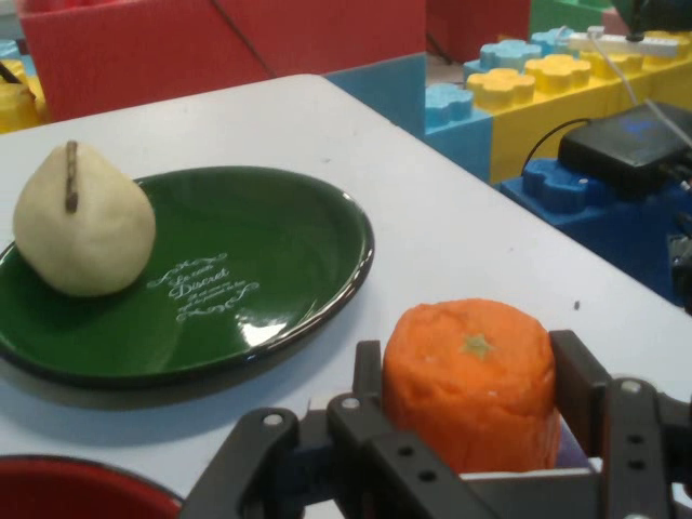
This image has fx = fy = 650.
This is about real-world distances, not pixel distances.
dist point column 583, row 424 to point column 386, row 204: 14 inches
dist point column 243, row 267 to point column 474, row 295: 6 inches
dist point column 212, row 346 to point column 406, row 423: 9 inches
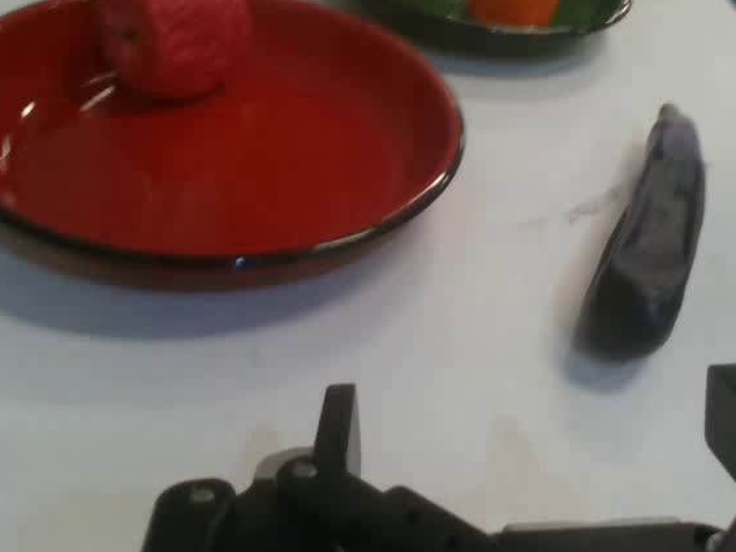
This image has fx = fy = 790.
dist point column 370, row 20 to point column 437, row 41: 2 inches
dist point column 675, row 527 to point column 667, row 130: 14 inches
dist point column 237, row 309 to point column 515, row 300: 5 inches
